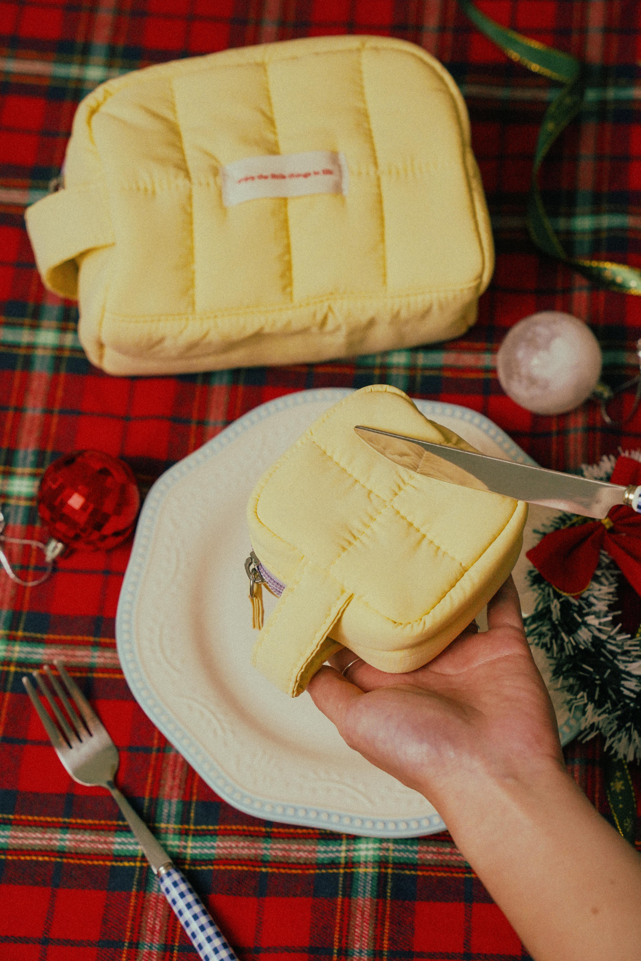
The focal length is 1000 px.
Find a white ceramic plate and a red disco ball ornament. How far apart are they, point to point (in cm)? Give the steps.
White ceramic plate: pixel (216, 639), depth ≈ 48.8 cm
Red disco ball ornament: pixel (88, 501), depth ≈ 47.0 cm
Offset across the image ≈ 8.9 cm
Depth offset = 48.8 - 47.0 = 1.8 cm
Straight-line distance = √(offset across the image² + depth offset²) = √(8.9² + 1.8²) = 9.1 cm
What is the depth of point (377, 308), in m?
0.48
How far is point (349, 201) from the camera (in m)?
0.48
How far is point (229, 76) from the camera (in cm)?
48.7
